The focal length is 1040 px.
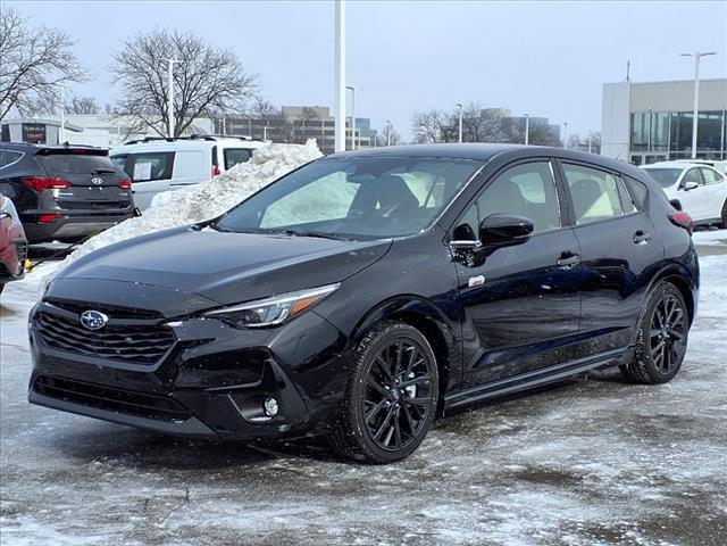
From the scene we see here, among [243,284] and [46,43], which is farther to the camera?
[46,43]

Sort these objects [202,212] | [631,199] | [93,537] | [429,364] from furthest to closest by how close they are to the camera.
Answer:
1. [202,212]
2. [631,199]
3. [429,364]
4. [93,537]

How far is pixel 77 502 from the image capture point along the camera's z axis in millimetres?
4422

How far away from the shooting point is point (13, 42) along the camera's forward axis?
140 feet

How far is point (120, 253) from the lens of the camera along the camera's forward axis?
17.3 ft

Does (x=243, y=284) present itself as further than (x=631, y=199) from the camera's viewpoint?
No

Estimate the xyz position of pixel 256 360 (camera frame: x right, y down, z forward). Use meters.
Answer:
(-0.46, 0.37, 4.44)

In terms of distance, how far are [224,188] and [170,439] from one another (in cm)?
852

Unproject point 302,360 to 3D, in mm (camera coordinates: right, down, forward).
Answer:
(-264, 377, 4496)

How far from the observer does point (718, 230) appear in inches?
855

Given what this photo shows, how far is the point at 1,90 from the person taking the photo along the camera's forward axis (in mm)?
42562

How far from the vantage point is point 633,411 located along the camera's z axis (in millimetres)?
6059

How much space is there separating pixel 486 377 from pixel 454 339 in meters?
0.37

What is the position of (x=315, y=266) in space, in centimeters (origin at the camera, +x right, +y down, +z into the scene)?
(-22, -3, 471)

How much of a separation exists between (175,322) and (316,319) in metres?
0.61

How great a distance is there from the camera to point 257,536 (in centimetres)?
398

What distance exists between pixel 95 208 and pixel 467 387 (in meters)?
10.2

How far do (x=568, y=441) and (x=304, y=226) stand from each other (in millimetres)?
1788

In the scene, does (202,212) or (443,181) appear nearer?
(443,181)

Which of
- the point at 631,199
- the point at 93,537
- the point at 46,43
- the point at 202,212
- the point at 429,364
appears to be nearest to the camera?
the point at 93,537

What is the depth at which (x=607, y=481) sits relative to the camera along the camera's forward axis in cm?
467

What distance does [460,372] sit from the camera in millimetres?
5230

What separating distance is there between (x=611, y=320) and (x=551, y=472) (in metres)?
1.65
